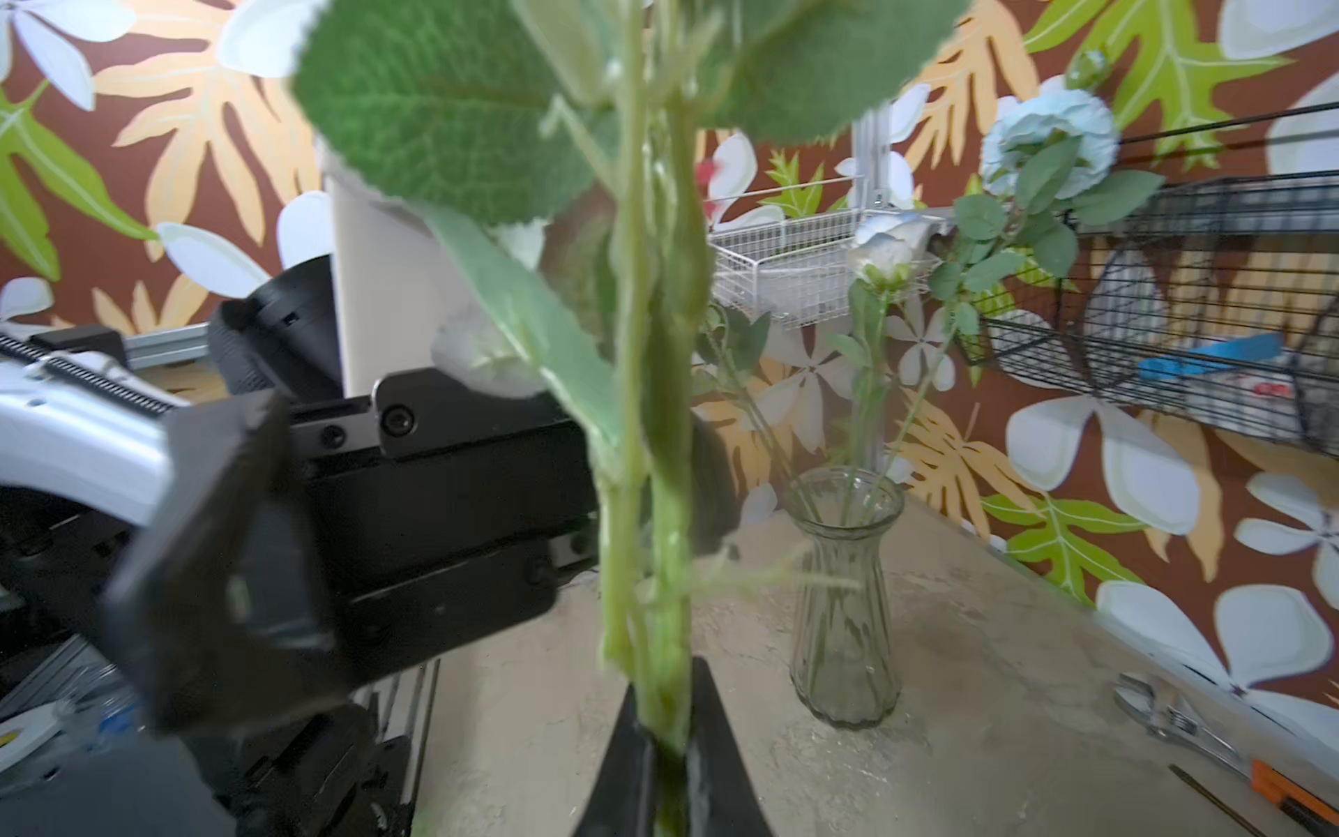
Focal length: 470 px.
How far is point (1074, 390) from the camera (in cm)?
50.7
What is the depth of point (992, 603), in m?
0.544
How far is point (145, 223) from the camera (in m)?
0.462
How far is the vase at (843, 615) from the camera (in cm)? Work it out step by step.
Actual span ≈ 23.1 cm
Opposite edges: (843, 467), (843, 726)
Span in the image = 726 - 467 = 259 px
Depth = focal length * actual span / span in the image = 470 * 23.1 / 259 = 41.9 cm
